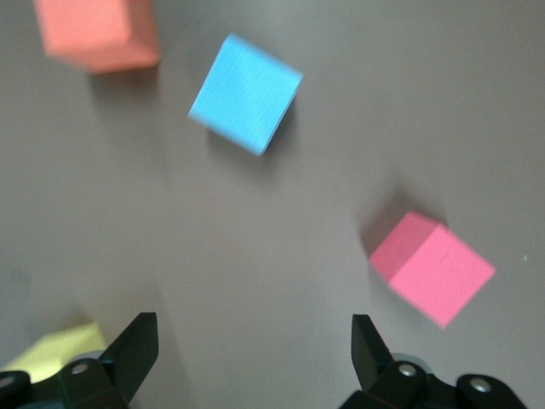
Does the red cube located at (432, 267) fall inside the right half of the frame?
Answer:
yes
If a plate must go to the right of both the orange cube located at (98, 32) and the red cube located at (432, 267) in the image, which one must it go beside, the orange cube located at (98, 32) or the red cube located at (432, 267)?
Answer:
the red cube
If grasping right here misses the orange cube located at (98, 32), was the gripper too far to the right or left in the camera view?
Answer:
right
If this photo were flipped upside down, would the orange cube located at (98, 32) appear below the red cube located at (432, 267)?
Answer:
yes
